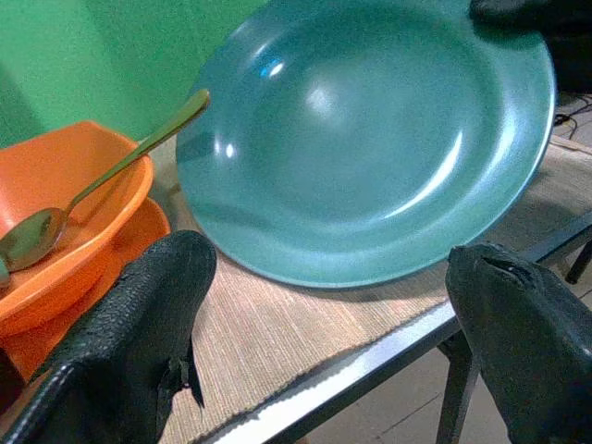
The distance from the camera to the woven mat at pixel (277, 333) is 19.0cm.
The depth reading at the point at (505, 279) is 7.6cm.
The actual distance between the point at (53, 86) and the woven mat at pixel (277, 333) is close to 32.1cm.
